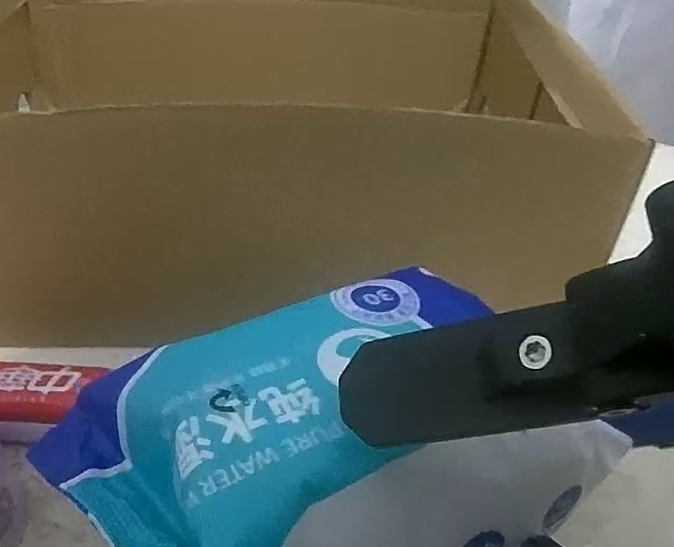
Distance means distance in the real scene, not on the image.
From the point at (x=582, y=242) to the point at (x=65, y=221) it is 7.6 inches.
From the point at (x=480, y=75) to the point at (x=148, y=257) it is 10.5 inches.
From the point at (x=671, y=535) to the point at (x=112, y=149) it is 9.6 inches.
The camera sees the point at (x=65, y=221) at a depth of 9.0 inches.
For the point at (x=112, y=149) versus the point at (x=480, y=75), the deeper object is the point at (x=480, y=75).
The point at (x=633, y=56) and the point at (x=582, y=242) differ in depth, and the closer of them is the point at (x=582, y=242).
